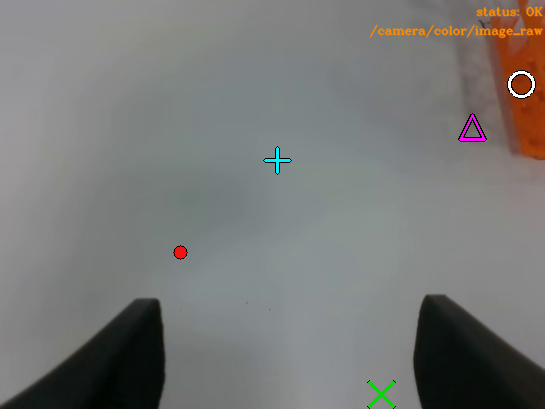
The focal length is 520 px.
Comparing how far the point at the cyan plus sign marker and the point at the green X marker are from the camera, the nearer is the point at the green X marker.
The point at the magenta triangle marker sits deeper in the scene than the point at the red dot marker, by 5.3 cm.
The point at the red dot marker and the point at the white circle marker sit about 28.4 cm from each other.
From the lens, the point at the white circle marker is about 39.7 cm away.
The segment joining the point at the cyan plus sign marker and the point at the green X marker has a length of 17.1 cm.
